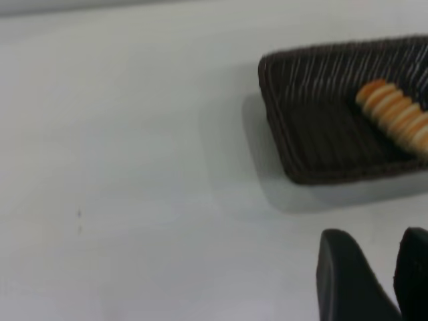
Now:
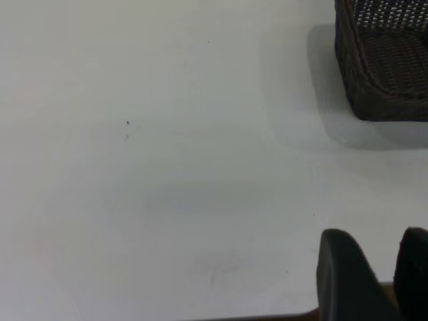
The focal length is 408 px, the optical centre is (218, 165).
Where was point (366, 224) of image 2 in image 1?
[307, 286]
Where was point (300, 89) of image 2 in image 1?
[240, 159]
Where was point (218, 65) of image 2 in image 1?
[162, 142]
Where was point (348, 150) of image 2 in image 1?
[287, 215]
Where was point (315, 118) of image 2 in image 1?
[256, 187]
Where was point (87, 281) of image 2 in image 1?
out of view
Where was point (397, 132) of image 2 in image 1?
[328, 192]
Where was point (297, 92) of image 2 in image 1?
[237, 162]
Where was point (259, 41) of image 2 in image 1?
[198, 114]
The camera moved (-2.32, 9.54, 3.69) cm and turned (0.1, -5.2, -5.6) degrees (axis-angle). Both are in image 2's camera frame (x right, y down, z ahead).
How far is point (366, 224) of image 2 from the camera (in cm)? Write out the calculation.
In image 1: (307, 286)
Lens distortion: small
Corrected for the turn = (307, 286) rotated by (-0.1, 5.2, 5.6) degrees = (334, 300)
Shift in y = 300 - 224 = 76 px
Pixels from centre = 300 - 165 = 135 px
Depth = (focal length * move down - pixels from centre * move ahead) / shift = (408 * 9.54 - 135 * 3.69) / 76 = (3892.32 - 498.15) / 76 = 3394.17 / 76 = 44.7 cm
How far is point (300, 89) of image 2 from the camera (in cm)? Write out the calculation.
In image 1: (240, 159)
Lens distortion: small
Corrected for the turn = (240, 159) rotated by (-0.1, 5.2, 5.6) degrees = (278, 164)
Shift in y = 164 - 89 = 75 px
Pixels from centre = 164 - 165 = -1 px
Depth = (focal length * move down - pixels from centre * move ahead) / shift = (408 * 9.54 - (-1) * 3.69) / 75 = (3892.32 - (-3.69)) / 75 = 3896.01 / 75 = 51.9 cm
